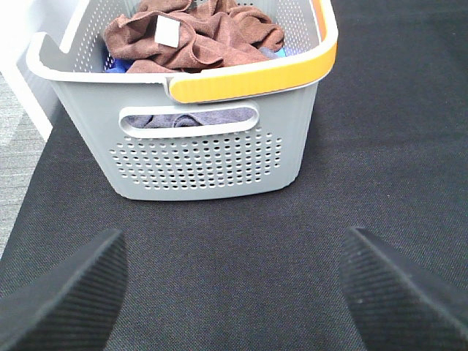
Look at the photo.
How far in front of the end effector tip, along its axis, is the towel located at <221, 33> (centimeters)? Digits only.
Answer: 43.4
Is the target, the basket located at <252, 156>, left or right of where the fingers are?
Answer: right
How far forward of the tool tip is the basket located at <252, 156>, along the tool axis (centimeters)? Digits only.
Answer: 23.9
